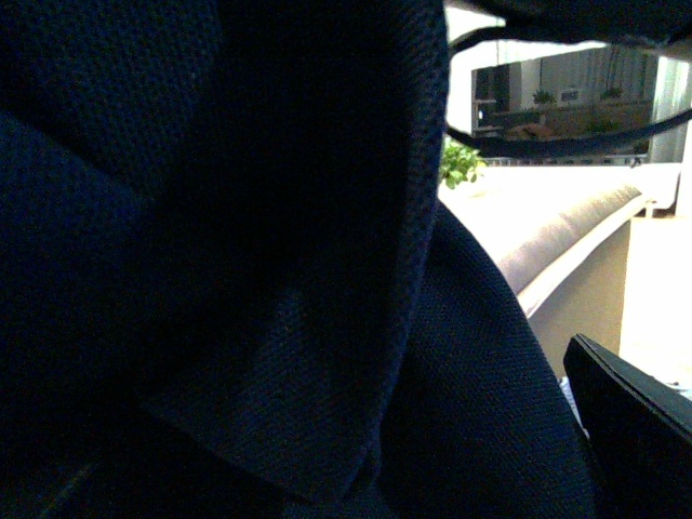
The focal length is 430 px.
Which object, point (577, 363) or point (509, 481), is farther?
point (577, 363)

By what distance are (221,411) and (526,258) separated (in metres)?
0.684

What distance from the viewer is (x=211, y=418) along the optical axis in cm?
6.3

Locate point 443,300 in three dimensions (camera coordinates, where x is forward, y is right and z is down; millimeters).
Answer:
(76, 17, 6)

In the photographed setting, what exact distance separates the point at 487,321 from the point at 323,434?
1.38 inches

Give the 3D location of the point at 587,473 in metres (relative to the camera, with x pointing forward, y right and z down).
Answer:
(0.076, 0.043, 0.037)

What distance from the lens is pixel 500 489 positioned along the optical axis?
74 millimetres

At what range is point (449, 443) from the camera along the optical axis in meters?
0.075

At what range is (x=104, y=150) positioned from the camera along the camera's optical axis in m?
0.057

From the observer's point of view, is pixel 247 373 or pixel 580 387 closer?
pixel 247 373

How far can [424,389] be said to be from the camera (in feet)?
0.242

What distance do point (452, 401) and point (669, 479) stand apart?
37mm

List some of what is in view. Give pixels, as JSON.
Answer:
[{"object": "clothes", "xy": [239, 269]}]

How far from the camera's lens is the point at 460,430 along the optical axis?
0.074 meters

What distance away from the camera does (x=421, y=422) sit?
7.6 centimetres

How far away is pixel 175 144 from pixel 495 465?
0.072 metres

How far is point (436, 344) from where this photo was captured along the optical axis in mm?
73
